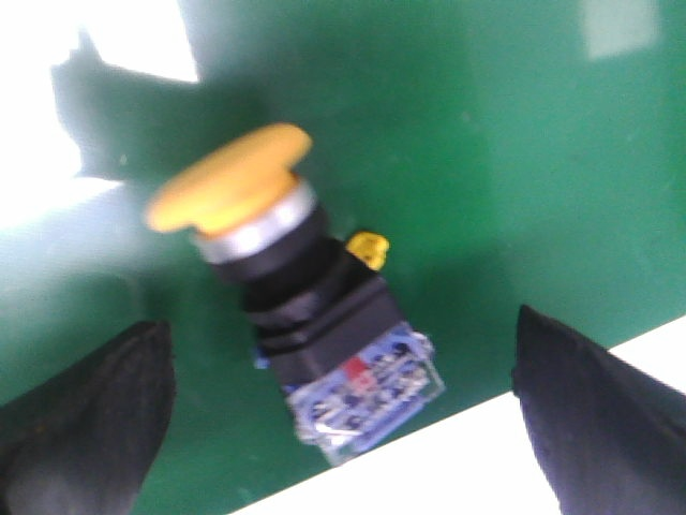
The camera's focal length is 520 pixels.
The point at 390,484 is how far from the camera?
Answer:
202 mm
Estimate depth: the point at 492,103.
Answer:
138 mm
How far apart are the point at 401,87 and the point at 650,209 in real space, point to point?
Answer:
87 mm
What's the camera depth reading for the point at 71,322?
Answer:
121 mm
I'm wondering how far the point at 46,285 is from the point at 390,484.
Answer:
146 mm
